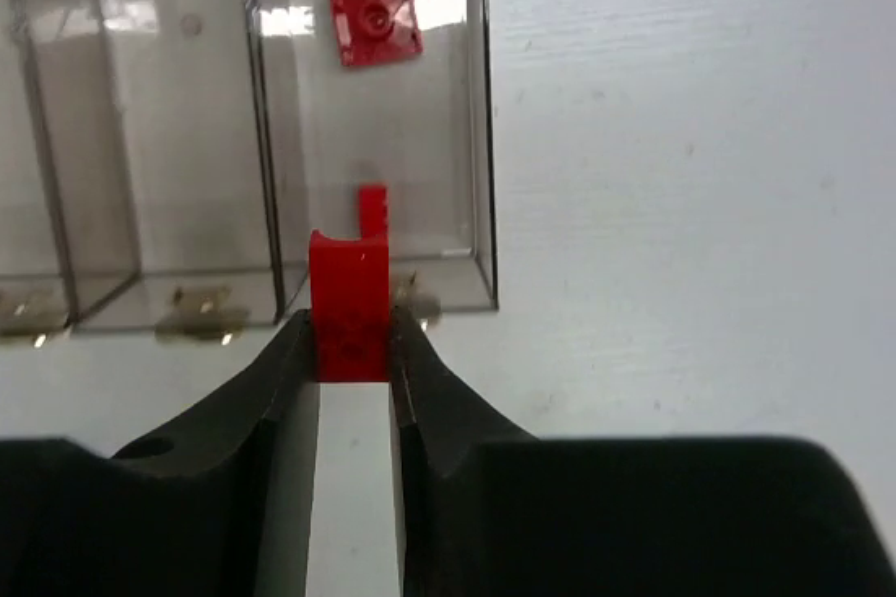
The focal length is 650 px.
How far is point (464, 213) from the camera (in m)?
0.284
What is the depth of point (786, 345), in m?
0.291
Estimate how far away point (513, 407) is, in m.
0.306
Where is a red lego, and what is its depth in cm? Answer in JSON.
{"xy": [373, 7], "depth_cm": 25.3}
